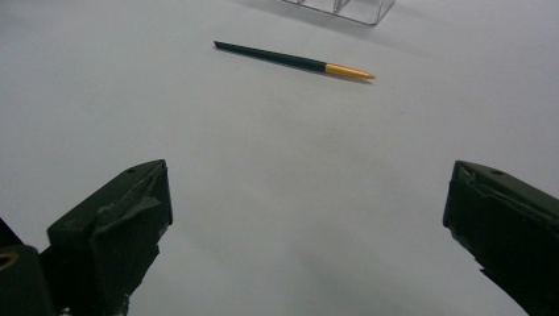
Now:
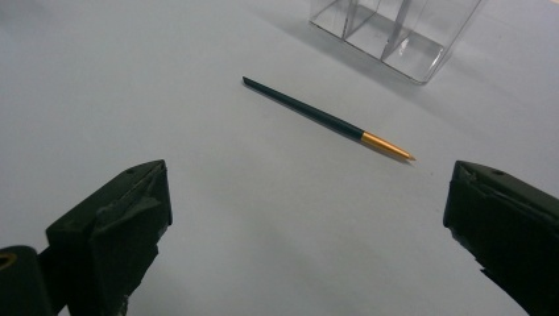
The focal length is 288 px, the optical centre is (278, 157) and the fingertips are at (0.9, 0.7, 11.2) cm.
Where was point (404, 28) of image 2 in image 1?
out of view
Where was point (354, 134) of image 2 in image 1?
[318, 67]
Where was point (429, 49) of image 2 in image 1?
[374, 0]
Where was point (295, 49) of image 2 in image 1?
[258, 17]
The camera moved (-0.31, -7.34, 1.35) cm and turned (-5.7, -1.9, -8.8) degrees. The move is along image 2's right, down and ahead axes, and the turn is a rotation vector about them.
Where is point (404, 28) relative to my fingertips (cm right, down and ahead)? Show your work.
Same point in image 1: out of view, so can't triangulate
Depth by eye ≈ 24.5 cm
Right of the camera = (x - centre x) · depth / focal length = (404 - 278) · 24.5 / 288 = 10.7 cm
Down from the camera = (y - centre y) · depth / focal length = (28 - 157) · 24.5 / 288 = -11.0 cm
Offset = (right, down, depth) - fingertips = (10.7, -11.0, 24.5) - (0.9, 0.7, 11.2) = (9.8, -11.7, 13.3) cm
Would closing now pinch that exact spot? no
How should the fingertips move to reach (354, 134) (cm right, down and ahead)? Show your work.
Same point in image 1: (318, 67)
Lens distortion: small
With the camera's turn undone = (318, 67) rotated by (5.7, 1.9, 8.8) degrees = (346, 42)
Shift in y = 42 - 134 = -92 px
Pixels from centre = 42 - 157 = -115 px
Depth = (focal length · move down - pixels from centre · move ahead) / shift = (288 · (-7.34) - (-115) · 1.35) / (-92) = (-2113.92 - (-155.25)) / (-92) = -1958.67 / (-92) = 21.3 cm
Right of the camera = (x - centre x) · depth / focal length = (354 - 278) · 21.3 / 288 = 5.6 cm
Down from the camera = (y - centre y) · depth / focal length = (134 - 157) · 21.3 / 288 = -1.7 cm
Offset = (right, down, depth) - fingertips = (5.6, -1.7, 21.3) - (0.9, 0.7, 11.2) = (4.7, -2.4, 10.1) cm
Would closing now pinch that exact spot? no
